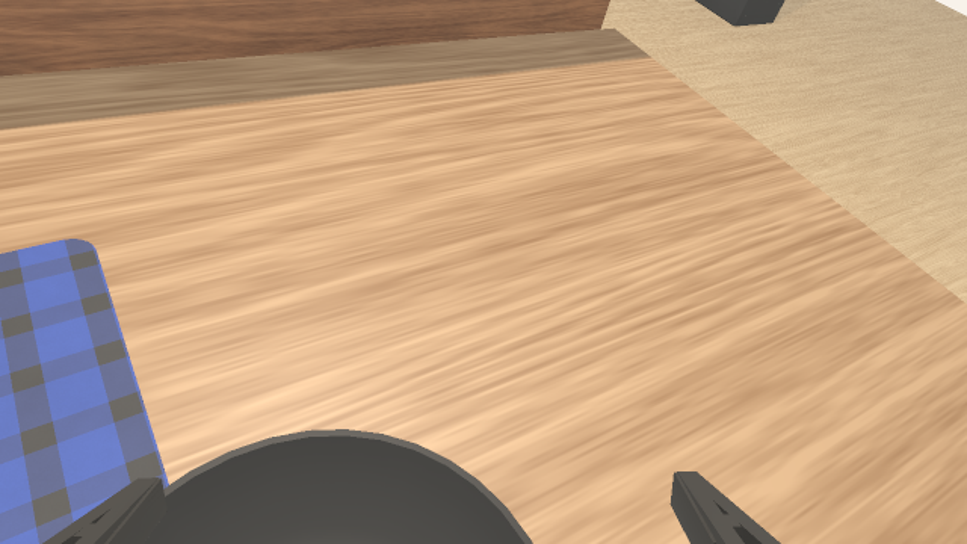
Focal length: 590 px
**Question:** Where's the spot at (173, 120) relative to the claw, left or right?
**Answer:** Left.

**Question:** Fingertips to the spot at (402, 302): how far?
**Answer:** 22.7cm.

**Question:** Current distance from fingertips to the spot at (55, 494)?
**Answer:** 20.7cm.

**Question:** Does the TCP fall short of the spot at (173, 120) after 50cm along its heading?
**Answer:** No.

